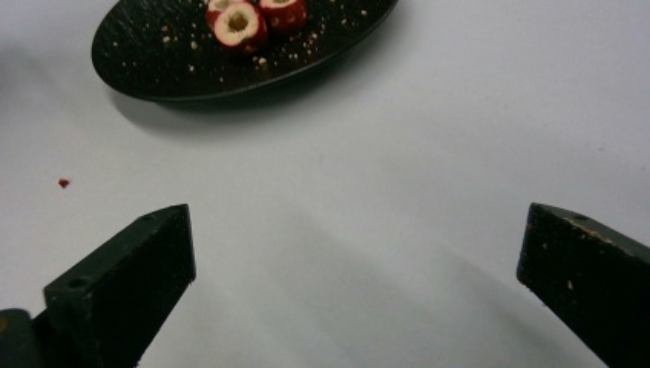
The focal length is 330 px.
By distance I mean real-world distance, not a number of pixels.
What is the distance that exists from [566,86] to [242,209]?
0.164m

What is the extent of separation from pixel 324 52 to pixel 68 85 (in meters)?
0.196

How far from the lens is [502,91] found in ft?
0.540

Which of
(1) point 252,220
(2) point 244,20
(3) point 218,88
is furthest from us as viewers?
(2) point 244,20

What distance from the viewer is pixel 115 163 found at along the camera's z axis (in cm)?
18.1

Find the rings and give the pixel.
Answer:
[253,17]

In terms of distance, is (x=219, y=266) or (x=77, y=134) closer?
(x=219, y=266)

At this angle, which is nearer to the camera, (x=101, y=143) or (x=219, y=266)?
(x=219, y=266)

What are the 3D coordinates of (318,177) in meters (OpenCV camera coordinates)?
(-0.003, -0.003, 0.153)

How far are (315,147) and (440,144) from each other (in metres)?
0.059

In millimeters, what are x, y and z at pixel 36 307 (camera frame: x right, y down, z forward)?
(-113, 49, 130)

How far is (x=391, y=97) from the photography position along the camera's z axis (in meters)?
0.176

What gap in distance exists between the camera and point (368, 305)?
116mm

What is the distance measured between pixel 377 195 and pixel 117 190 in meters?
0.131

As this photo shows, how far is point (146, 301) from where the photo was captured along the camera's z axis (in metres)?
0.068

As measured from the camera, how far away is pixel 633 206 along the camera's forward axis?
4.75 inches

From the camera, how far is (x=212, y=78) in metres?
0.185

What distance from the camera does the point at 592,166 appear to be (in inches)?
5.22
